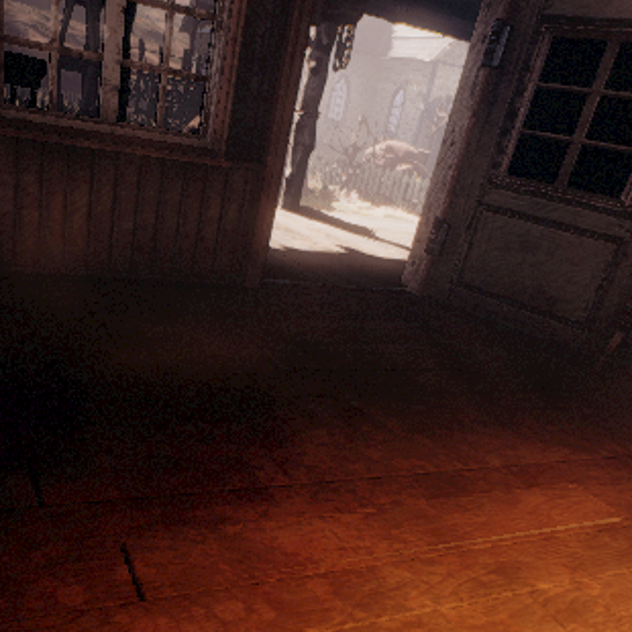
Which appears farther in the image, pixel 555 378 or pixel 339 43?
pixel 339 43

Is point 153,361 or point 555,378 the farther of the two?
point 555,378

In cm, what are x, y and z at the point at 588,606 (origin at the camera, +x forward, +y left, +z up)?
(207, -86, -93)

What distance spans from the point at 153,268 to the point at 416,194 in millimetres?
18283

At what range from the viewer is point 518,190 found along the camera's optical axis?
5.38 metres

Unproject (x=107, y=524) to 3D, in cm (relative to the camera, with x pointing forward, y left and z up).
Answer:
(187, 65, -64)

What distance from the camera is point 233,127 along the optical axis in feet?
15.4

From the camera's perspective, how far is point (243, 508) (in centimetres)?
214

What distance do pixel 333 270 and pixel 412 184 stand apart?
54.7ft

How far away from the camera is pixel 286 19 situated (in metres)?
4.65

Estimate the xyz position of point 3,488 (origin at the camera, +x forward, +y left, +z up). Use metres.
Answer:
(1.92, 1.01, -0.55)

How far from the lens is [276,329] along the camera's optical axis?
4172mm

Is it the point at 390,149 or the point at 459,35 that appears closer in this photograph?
the point at 459,35

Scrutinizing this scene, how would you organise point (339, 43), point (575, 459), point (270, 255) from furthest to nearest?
point (339, 43) → point (270, 255) → point (575, 459)

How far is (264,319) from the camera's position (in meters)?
4.33

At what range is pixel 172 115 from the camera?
99.6ft

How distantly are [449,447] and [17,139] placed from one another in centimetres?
306

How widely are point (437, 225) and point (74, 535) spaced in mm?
4508

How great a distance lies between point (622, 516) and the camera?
269cm

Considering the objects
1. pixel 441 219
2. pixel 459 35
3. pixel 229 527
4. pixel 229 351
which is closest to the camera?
pixel 229 527

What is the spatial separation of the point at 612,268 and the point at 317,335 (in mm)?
2166

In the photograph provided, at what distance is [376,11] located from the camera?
941cm

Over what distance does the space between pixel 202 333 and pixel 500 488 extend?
6.17ft
